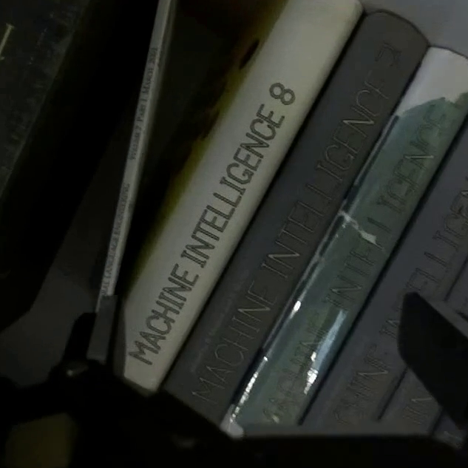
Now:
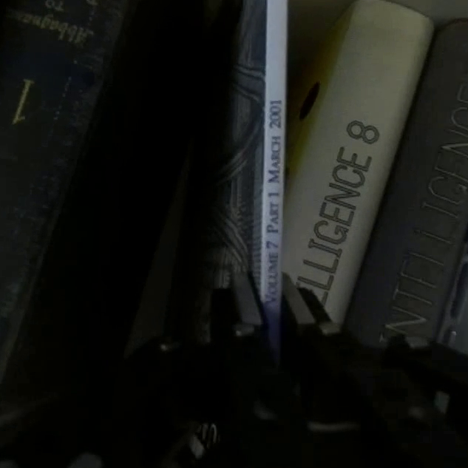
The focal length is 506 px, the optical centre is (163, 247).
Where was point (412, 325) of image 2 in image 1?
[288, 258]
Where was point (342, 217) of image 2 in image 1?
[251, 163]
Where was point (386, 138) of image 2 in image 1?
[300, 103]
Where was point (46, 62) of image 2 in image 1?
[26, 15]
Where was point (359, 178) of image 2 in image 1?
[271, 132]
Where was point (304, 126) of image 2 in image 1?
[239, 76]
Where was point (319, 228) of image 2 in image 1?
[231, 169]
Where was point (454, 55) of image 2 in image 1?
[372, 43]
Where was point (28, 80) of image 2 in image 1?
[10, 25]
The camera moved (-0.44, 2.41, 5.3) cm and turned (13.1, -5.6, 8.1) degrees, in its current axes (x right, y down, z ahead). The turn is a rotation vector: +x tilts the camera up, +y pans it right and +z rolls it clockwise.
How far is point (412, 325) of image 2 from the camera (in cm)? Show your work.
In image 1: (288, 258)
Lens distortion: small
Corrected for the turn = (288, 258) rotated by (-13.1, 5.6, -8.1) degrees = (355, 355)
Parallax in x = 355 − 412 = -57 px
Pixels from centre = 355 − 163 = 192 px
Depth = (focal length × move right − pixels from centre × move ahead) ÷ parallax = (506 × (-0.44) − 192 × 5.3) ÷ (-57) = (-222.64 − 1017.6) ÷ (-57) = -1240.24 ÷ (-57) = 21.8 cm
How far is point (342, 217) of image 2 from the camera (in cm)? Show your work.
In image 1: (251, 163)
Lens distortion: small
Corrected for the turn = (251, 163) rotated by (-13.1, 5.6, -8.1) degrees = (297, 264)
Parallax in y = 264 − 217 = 47 px
Pixels from centre = 264 − 247 = 17 px
Depth = (focal length × move down − pixels from centre × move ahead) ÷ parallax = (506 × 2.41 − 17 × 5.3) ÷ 47 = (1219.46 − 90.1) ÷ 47 = 1129.36 ÷ 47 = 24.0 cm
